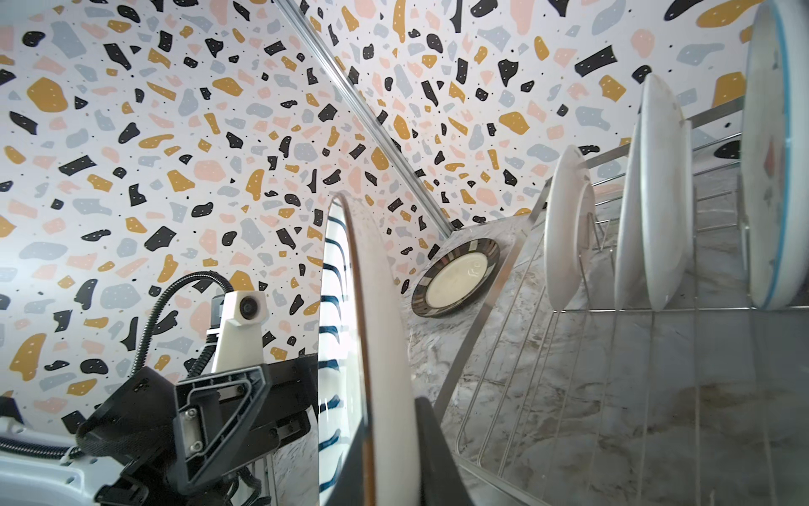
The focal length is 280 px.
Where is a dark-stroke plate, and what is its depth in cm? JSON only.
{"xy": [484, 246], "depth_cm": 62.2}
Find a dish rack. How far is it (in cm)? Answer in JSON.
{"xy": [636, 405], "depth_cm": 25.3}
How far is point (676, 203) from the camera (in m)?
0.20
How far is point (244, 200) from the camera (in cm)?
70.4
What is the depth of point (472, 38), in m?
0.53
